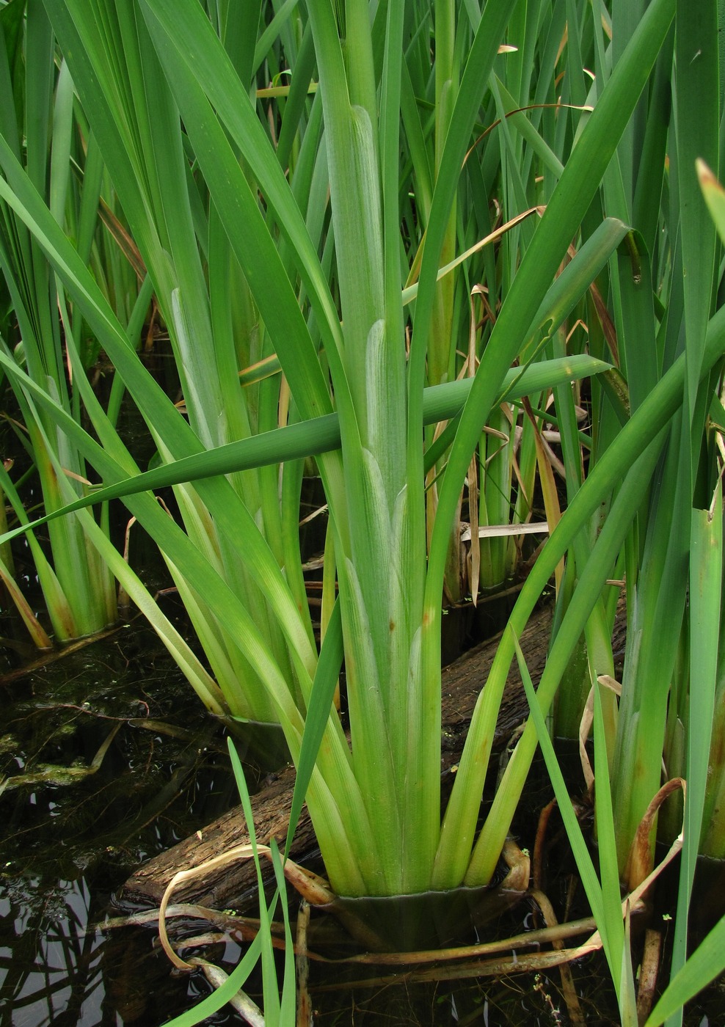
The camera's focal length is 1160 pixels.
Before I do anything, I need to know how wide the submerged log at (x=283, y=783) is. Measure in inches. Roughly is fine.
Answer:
My estimate is 3 inches.
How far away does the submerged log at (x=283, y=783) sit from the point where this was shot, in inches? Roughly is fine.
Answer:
I'd estimate 41 inches.
